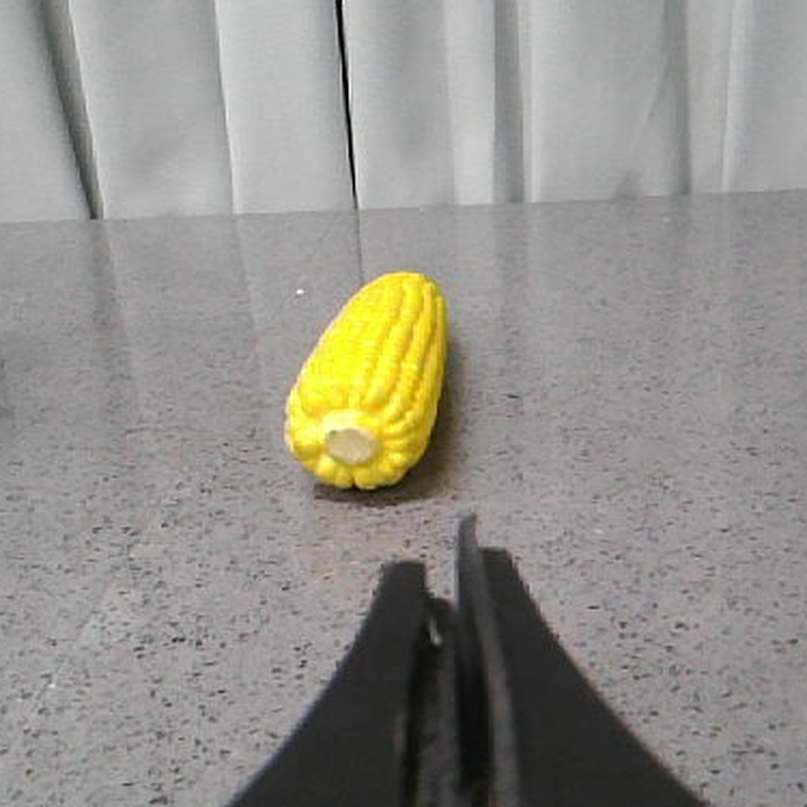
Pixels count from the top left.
jaw tip to the corn distance (centimeters): 23.7
